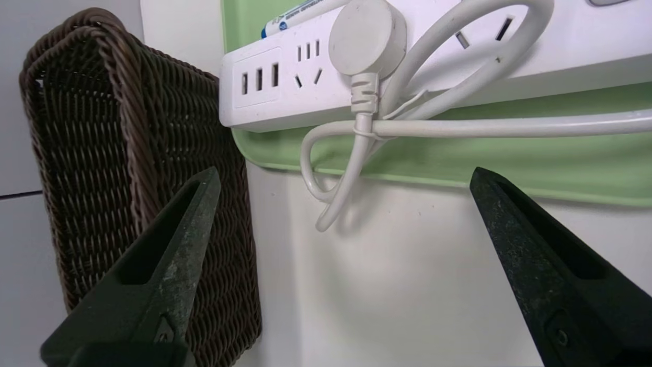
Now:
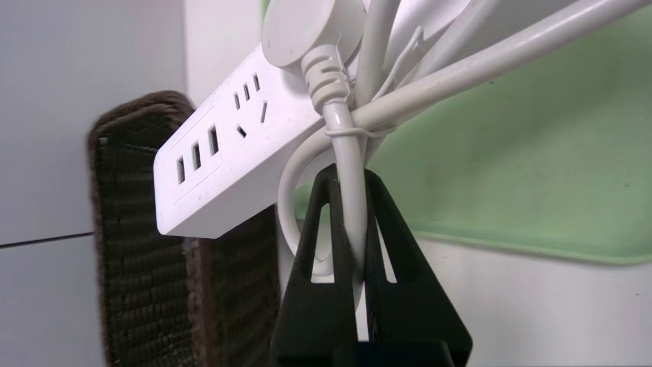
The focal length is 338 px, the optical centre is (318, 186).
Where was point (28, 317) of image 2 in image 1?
out of view
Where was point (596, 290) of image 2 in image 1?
[613, 239]
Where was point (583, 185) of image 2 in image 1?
[610, 109]
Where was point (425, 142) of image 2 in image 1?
hidden
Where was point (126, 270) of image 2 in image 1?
[85, 231]
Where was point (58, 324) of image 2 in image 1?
[13, 290]
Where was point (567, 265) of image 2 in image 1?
[580, 210]
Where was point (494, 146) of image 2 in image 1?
hidden
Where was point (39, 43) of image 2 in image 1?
out of view
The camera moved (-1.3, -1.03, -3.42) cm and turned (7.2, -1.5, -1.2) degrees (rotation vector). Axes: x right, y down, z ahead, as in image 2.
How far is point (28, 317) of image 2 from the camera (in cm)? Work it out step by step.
Same point in image 1: out of view, so can't triangulate
Depth ≈ 30.9 cm
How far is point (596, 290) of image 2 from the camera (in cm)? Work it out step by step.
Same point in image 1: (613, 239)
Lens distortion: small
With the camera's turn undone = (613, 239) rotated by (-7.2, 1.5, 1.2) degrees = (637, 292)
Shift in x = 637 - 596 = 41 px
Pixels from centre = 637 - 318 = 319 px
Depth = (focal length × move right - pixels from centre × move ahead) / shift = (338 × (-1.3) - 319 × (-3.42)) / 41 = (-439.4 - (-1090.98)) / 41 = 651.58 / 41 = 15.9 cm
